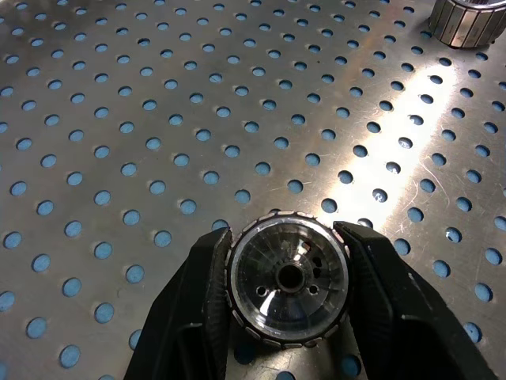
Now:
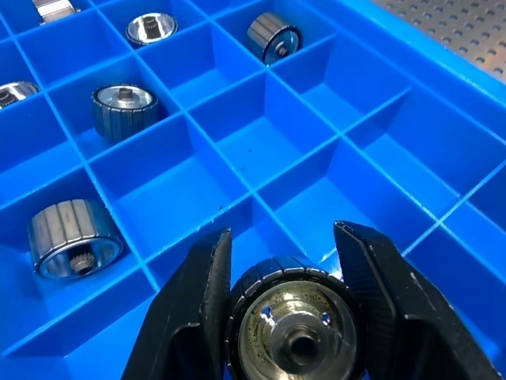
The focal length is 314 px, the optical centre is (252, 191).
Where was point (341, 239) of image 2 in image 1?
on the gripper
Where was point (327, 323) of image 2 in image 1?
on the gripper
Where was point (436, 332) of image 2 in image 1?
on the gripper
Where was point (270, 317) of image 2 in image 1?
moved
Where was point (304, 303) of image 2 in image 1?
moved
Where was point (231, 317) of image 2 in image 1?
on the gripper
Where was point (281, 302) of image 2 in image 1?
moved
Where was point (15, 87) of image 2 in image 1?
out of view
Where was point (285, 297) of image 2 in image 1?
moved
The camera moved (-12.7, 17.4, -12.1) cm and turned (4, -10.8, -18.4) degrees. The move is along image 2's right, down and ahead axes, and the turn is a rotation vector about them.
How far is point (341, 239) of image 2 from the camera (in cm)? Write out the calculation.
Match in image 1: it moves with the camera, so can't triangulate
Depth by eye ≈ 9.2 cm
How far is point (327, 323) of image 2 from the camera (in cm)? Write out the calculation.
Match in image 1: it moves with the camera, so can't triangulate
Depth by eye ≈ 7.4 cm
